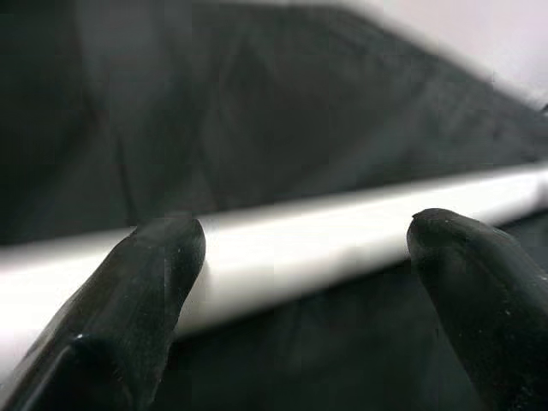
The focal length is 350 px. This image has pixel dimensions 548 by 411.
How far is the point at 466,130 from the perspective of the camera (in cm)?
33.0

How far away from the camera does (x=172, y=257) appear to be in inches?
3.00

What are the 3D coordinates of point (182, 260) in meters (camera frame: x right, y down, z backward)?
(-0.022, 0.013, -0.082)

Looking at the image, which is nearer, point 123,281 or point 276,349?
point 123,281

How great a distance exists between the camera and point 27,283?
89mm

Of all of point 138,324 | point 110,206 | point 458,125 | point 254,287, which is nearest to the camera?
point 138,324

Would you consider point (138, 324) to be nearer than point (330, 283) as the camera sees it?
Yes

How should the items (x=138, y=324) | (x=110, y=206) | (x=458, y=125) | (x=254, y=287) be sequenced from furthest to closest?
(x=458, y=125) > (x=110, y=206) > (x=254, y=287) > (x=138, y=324)

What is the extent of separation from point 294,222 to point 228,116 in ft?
0.487

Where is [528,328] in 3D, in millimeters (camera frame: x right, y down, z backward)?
(42, 21, -58)

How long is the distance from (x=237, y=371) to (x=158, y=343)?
0.199ft

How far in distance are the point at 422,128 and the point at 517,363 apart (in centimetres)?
28.3

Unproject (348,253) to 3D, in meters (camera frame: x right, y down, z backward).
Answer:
(0.029, 0.020, -0.143)

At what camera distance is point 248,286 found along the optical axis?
12.0 cm

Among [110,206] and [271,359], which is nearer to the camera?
[271,359]

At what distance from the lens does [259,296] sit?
124mm

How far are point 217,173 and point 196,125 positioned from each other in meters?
0.055

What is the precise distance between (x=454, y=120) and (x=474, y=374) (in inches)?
12.80

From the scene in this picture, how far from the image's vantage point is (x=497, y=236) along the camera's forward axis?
74mm

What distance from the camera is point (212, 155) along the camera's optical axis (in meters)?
0.222

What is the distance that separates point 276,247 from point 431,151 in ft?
0.678

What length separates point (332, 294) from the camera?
0.156 metres

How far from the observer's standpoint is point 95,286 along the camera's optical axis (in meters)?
0.062
